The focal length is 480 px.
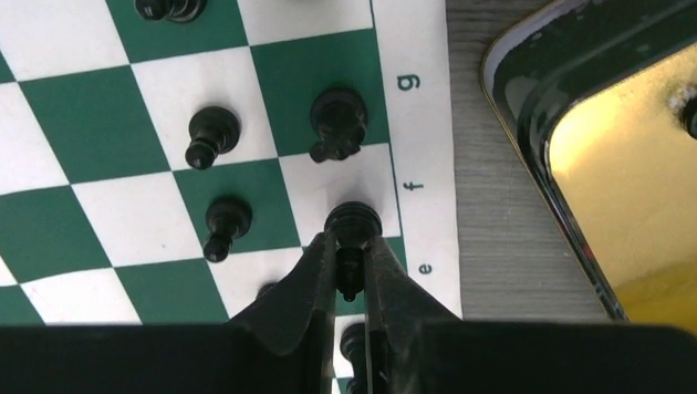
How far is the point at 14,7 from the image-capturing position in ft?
0.45

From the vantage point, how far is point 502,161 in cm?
15.9

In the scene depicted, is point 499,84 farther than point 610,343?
Yes

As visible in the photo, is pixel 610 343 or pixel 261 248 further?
pixel 261 248

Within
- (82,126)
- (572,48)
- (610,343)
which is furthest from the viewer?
(82,126)

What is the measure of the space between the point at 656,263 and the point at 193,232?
171 millimetres

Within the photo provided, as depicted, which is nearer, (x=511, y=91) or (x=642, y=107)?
(x=511, y=91)

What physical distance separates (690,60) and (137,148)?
17.3 centimetres

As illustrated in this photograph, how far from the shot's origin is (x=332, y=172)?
0.528 feet

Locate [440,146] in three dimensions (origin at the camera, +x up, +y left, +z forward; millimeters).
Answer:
(16, -30, 155)

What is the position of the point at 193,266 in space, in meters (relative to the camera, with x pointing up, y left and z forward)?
(-0.026, 0.059, 0.183)

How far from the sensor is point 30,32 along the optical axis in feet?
0.46

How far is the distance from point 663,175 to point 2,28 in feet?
0.69

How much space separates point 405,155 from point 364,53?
0.04 meters

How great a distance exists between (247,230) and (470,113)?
0.09 metres

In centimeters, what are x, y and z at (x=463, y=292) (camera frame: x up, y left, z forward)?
(-3.8, -4.5, 18.9)

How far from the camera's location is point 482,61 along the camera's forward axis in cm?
14.2

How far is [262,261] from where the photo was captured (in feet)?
0.60

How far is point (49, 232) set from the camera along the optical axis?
0.580 feet

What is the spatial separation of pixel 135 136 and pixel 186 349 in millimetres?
137

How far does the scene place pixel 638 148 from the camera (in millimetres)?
151

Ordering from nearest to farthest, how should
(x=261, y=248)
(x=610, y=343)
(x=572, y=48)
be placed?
(x=610, y=343)
(x=572, y=48)
(x=261, y=248)

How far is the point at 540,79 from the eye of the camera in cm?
10.2
